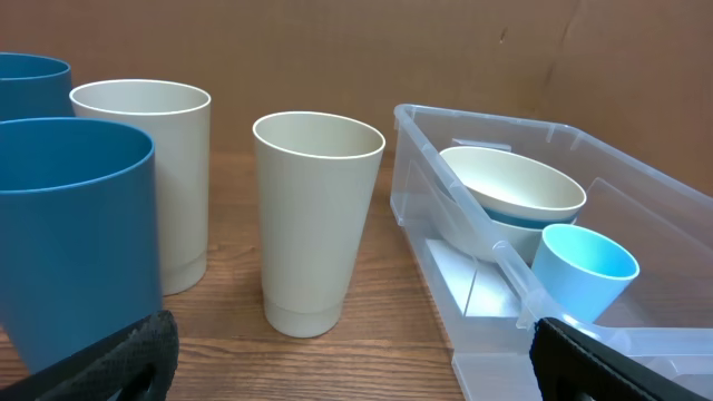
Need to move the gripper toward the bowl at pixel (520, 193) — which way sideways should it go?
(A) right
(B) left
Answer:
(A) right
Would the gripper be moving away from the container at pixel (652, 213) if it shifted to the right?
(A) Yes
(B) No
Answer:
(B) No
